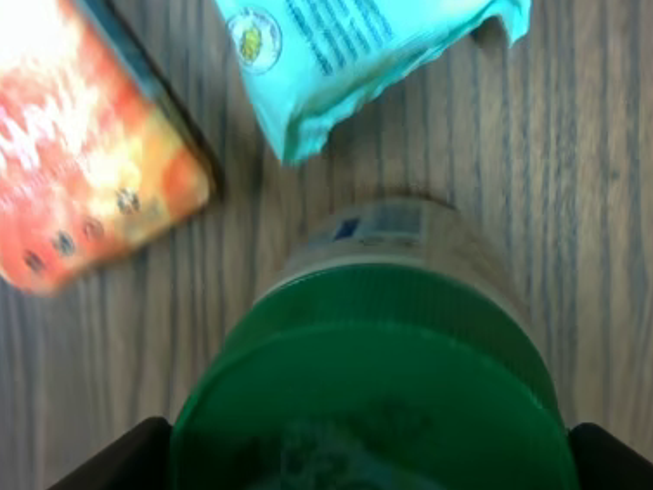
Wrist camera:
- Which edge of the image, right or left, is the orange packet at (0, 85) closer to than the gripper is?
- left
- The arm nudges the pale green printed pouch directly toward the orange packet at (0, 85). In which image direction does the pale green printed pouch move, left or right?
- left
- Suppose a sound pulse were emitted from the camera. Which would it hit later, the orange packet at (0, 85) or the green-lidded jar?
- the orange packet
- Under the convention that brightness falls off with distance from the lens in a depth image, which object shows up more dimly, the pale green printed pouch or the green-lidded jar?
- the pale green printed pouch
